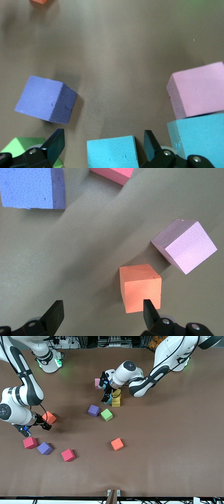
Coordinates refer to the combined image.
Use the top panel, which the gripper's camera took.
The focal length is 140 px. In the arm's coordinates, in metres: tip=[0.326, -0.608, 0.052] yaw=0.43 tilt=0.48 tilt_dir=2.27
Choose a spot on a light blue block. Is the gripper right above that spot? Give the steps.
Light blue block: pixel (112, 153)
Where the gripper would land: (104, 136)
Gap right in the picture ≈ 0.009 m
Gap up in the picture ≈ -0.018 m
Picture right, in the arm's axes = (cos(yaw), sin(yaw)) = (cos(0.43), sin(0.43)) = (0.909, 0.417)
Picture up, in the arm's axes = (-sin(yaw), cos(yaw)) = (-0.417, 0.909)
Move = gap right × picture right + gap up × picture up = 0.009 × (0.909, 0.417) + (-0.018) × (-0.417, 0.909) = (0.016, -0.013) m
Target = tip + move = (0.326, -0.608) + (0.016, -0.013) = (0.342, -0.621) m
Length of the move = √(0.016² + (-0.013)²) = 0.021 m
Lined up (within 0.02 m)? 0.021 ≥ 0.02, so no
